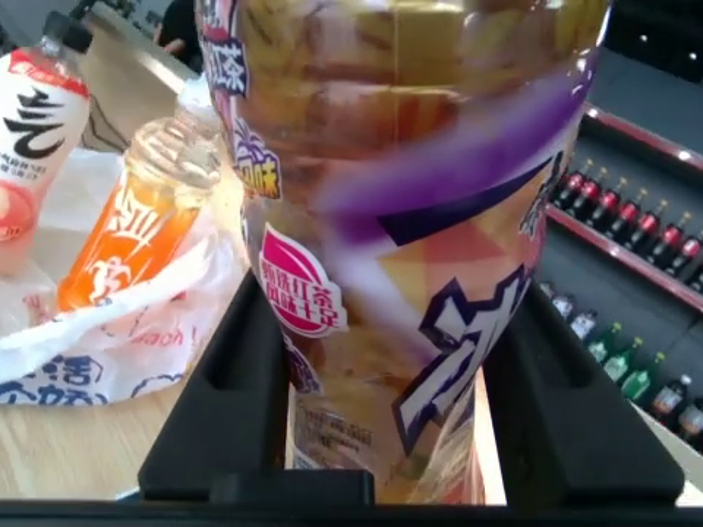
### Depth order question: does pixel (x=653, y=91) come after pixel (x=517, y=154) going away from the camera? Return a boolean.
true

### Tell me the depth offset from pixel (x=112, y=410) to pixel (x=643, y=81). In inches, please.
around 60 inches

### Roughly how much farther back than pixel (x=372, y=415) is pixel (x=699, y=385)? In inches, please.
around 67 inches

